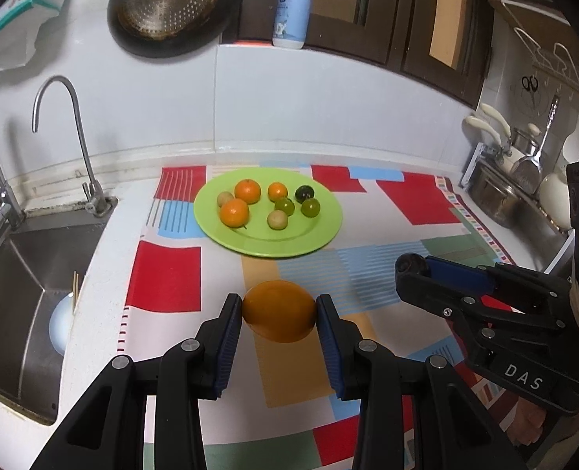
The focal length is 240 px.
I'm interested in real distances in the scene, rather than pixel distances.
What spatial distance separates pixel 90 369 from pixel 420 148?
732mm

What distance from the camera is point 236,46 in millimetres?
299

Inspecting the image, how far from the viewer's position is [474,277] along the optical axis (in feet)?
0.399

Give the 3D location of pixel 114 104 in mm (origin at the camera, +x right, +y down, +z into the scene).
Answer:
(-307, -235, 297)

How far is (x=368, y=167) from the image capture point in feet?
1.662

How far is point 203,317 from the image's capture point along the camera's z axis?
219 mm

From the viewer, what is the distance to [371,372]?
0.208 ft

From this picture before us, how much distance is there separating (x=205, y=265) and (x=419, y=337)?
0.265m

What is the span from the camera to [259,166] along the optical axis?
427 mm

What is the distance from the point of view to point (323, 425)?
156 mm

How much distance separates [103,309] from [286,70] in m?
0.445

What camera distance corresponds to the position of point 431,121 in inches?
18.49

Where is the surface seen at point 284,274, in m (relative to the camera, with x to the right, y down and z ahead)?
(-0.005, 0.046, 0.277)

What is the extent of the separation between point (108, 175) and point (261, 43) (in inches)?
15.09

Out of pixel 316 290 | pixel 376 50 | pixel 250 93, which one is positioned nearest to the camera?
pixel 316 290

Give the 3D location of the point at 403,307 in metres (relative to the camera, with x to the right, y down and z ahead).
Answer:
(0.139, 0.087, 0.260)

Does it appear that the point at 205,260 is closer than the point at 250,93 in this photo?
Yes

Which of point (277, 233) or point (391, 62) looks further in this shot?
point (391, 62)

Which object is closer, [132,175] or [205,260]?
[205,260]

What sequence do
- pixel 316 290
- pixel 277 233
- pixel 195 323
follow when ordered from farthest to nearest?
pixel 277 233, pixel 316 290, pixel 195 323

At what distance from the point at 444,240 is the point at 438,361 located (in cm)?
39.7

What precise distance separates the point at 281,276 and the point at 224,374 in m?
0.200

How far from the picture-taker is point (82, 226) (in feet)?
1.002
